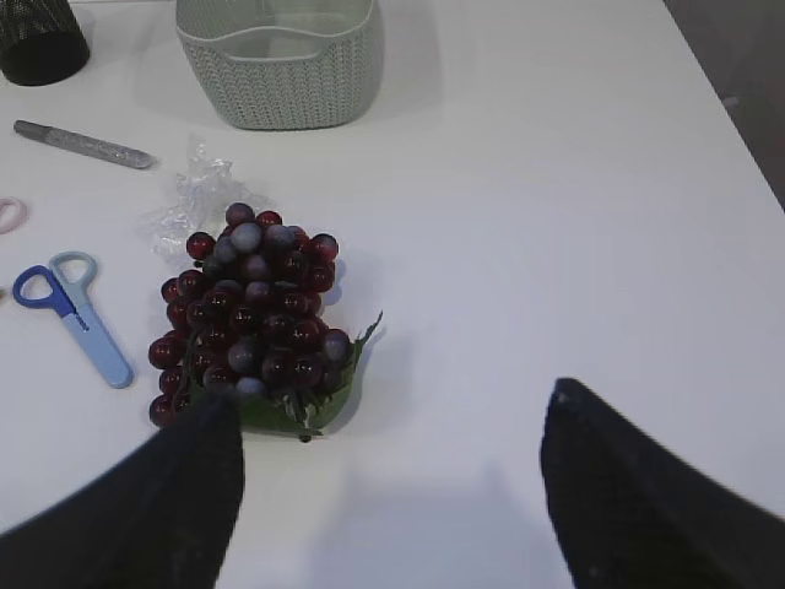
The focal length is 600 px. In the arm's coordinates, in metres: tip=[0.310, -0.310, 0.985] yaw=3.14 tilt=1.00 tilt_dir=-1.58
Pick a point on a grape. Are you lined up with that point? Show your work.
Grape: at (252, 314)
Spot straight below the gripper: (381, 557)
Error right in the image ≈ -0.071 m
Error up in the image ≈ 0.119 m
Image right, in the arm's axes = (cos(yaw), sin(yaw)) = (cos(3.14), sin(3.14)) = (-1.000, 0.002)
Image up, in the arm's axes = (-sin(yaw), cos(yaw)) = (-0.002, -1.000)
Move = error right · image right + error up · image up = -0.071 · (-1.000, 0.002) + 0.119 · (-0.002, -1.000) = (0.071, -0.119) m
New position = tip + move = (0.310, -0.310) + (0.071, -0.119) = (0.381, -0.429) m
Distance to move = √(0.071² + (-0.119)²) = 0.139 m
Lined up (within 0.02 m)? 0.139 ≥ 0.02, so no
